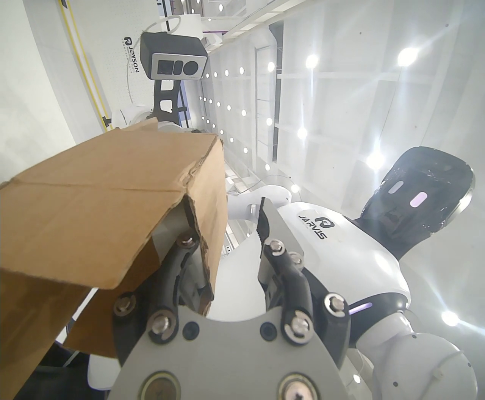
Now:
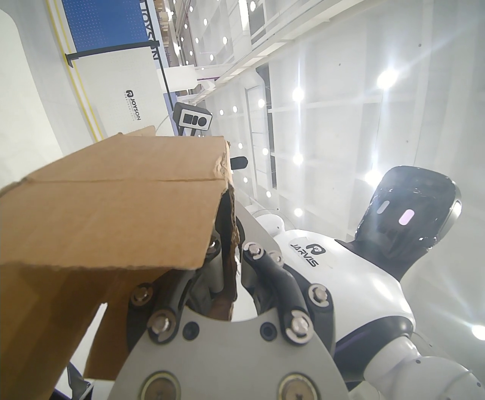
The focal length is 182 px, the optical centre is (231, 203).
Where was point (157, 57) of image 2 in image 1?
[160, 2]
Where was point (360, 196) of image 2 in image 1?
[359, 178]
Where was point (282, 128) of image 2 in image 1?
[290, 98]
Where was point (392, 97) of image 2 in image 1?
[410, 77]
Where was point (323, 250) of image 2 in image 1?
[331, 224]
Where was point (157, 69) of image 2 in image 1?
[160, 16]
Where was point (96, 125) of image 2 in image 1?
[90, 75]
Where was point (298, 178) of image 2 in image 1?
[299, 154]
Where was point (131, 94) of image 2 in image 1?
[129, 42]
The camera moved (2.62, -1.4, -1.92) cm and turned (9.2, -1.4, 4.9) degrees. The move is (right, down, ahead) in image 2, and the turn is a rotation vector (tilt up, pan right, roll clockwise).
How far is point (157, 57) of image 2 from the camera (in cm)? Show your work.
In image 1: (160, 2)
Lens distortion: too large to triangulate
Depth: about 240.5 cm
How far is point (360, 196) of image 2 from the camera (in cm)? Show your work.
In image 1: (359, 178)
Lens distortion: small
With the camera's turn undone = (359, 178) rotated by (-9.2, 1.4, -4.9) degrees = (363, 196)
Parallax in x = 363 - 360 = 3 px, too small to triangulate
Depth: about 393.4 cm
